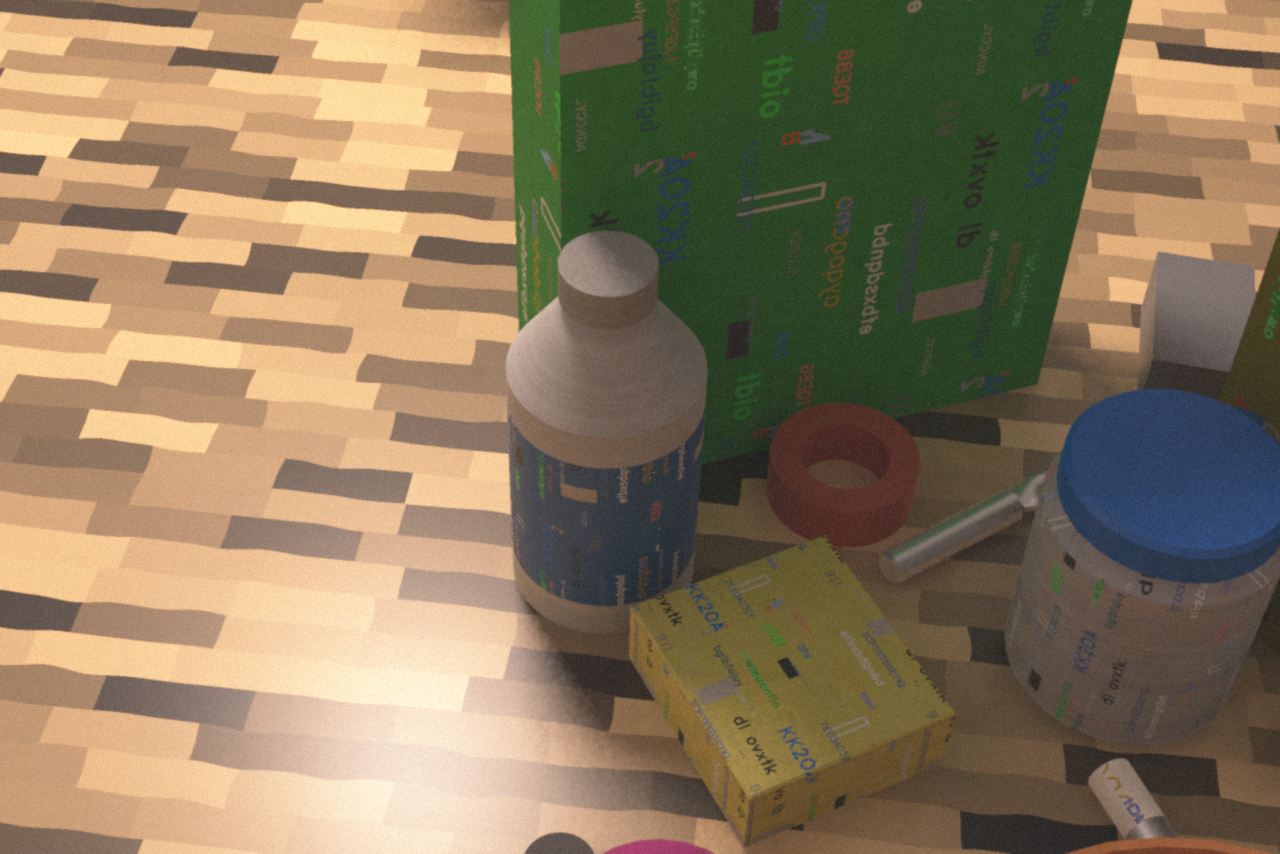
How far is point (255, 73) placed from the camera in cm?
85.1

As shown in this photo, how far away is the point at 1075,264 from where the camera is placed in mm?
772

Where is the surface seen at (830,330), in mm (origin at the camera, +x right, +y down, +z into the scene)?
(67, -34, 659)

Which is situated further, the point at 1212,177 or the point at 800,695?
the point at 1212,177

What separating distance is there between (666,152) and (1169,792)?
10.13 inches

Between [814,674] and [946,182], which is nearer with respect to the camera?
[814,674]

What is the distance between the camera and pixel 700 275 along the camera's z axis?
618 millimetres

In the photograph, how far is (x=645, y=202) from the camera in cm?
58.8

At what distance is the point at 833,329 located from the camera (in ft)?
2.16

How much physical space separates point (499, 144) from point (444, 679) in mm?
289

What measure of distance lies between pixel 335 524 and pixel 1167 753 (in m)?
0.29

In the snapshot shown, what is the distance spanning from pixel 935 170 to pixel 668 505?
0.14m

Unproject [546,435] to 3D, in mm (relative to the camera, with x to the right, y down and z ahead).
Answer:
(-29, 3, 571)

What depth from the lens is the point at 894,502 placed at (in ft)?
2.14

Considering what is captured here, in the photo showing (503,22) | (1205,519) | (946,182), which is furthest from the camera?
(503,22)

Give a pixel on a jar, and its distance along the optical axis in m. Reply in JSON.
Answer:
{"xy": [1147, 566], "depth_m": 0.544}

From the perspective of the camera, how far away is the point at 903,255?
64.5 cm

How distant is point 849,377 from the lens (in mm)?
680
